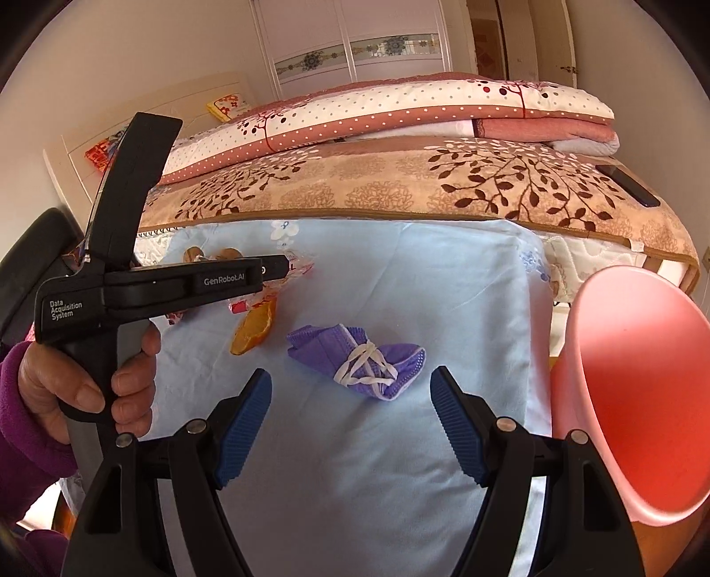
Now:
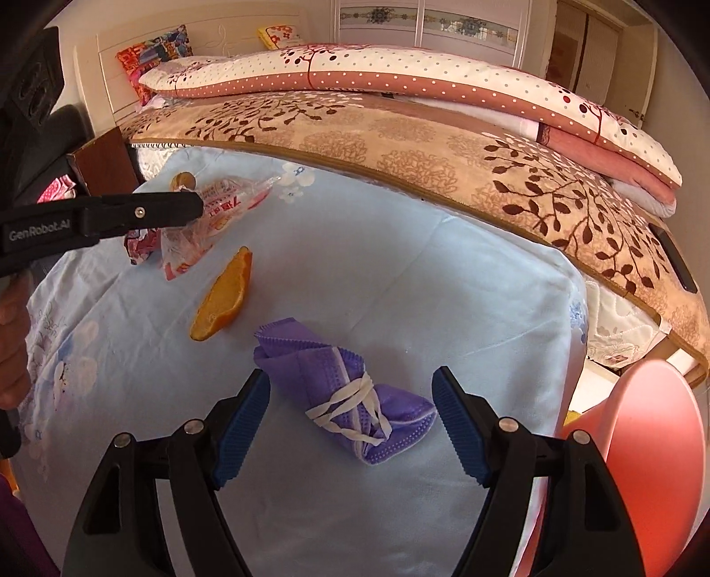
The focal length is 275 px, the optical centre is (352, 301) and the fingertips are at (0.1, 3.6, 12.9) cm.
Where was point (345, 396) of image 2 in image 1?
[357, 354]
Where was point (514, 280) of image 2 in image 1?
[469, 253]
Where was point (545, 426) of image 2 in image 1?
[519, 343]
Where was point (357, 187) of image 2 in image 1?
[333, 224]
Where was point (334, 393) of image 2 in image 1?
[349, 355]
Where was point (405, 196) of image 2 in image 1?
[371, 220]
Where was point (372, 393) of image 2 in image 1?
[377, 351]
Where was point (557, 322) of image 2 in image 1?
[510, 269]
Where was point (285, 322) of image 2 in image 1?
[305, 328]
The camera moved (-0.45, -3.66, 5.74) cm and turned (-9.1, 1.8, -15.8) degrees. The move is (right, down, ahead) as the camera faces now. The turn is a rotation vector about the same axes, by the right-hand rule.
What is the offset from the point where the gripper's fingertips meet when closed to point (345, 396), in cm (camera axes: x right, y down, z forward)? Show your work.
In image 1: (357, 354)
Lens distortion: small
With the camera's turn undone = (357, 354) rotated by (9.1, -1.8, 15.8) degrees = (340, 308)
Shift in y = 308 - 396 = -88 px
Pixels from centre = 308 - 301 = 7 px
Depth = (focal length · move down - pixels from centre · move ahead) / shift = (275 · (-3.66) - 7 · 5.74) / (-88) = (-1006.5 - 40.18) / (-88) = -1046.68 / (-88) = 11.9 cm
Right of the camera ≈ -0.3 cm
Down from the camera ≈ 4.3 cm
From the fingertips = (right, down, depth) - fingertips = (-0.3, 4.3, 11.9) - (0.1, 3.6, 12.9) = (-0.4, 0.7, -1.0) cm
Is that point where the fingertips would close? yes
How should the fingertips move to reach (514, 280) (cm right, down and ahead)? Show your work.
In image 1: (469, 253)
Lens distortion: large, but it has little effect on this depth
With the camera's turn undone = (469, 253) rotated by (9.1, -1.8, 15.8) degrees = (477, 242)
Shift in y = 242 - 280 = -38 px
Pixels from centre = 242 - 301 = -59 px
Depth = (focal length · move down - pixels from centre · move ahead) / shift = (275 · (-3.66) - (-59) · 5.74) / (-38) = (-1006.5 - (-338.66)) / (-38) = -667.84 / (-38) = 17.6 cm
Right of the camera ≈ 11.9 cm
Down from the camera ≈ -1.6 cm
From the fingertips = (right, down, depth) - fingertips = (11.9, -1.6, 17.6) - (0.1, 3.6, 12.9) = (11.8, -5.2, 4.7) cm
Is that point where the fingertips would close? no
